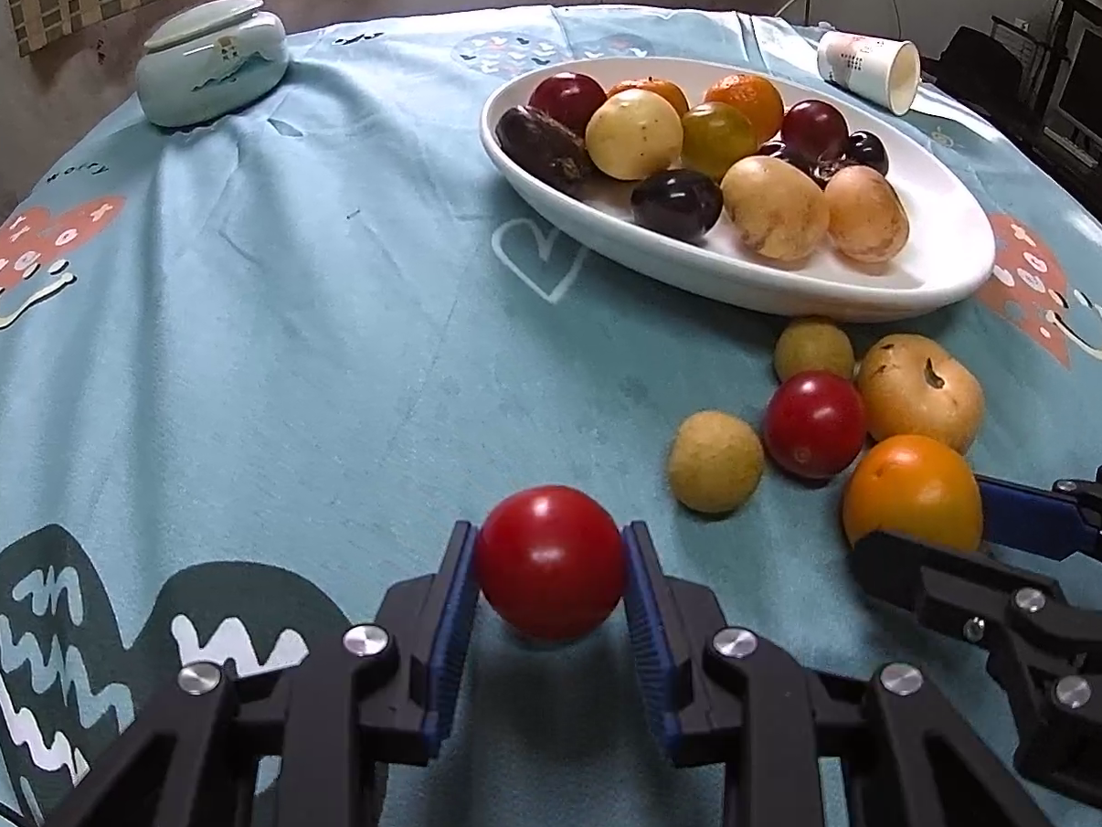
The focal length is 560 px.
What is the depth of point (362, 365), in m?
0.18
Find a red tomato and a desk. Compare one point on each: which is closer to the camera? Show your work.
Red tomato: pixel (551, 563), depth ≈ 10.3 cm
Desk: pixel (327, 323), depth ≈ 18.9 cm
Depths: 10.3 < 18.9
Closer to the camera: red tomato
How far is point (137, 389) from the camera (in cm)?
16.4
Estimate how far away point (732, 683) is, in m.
0.07
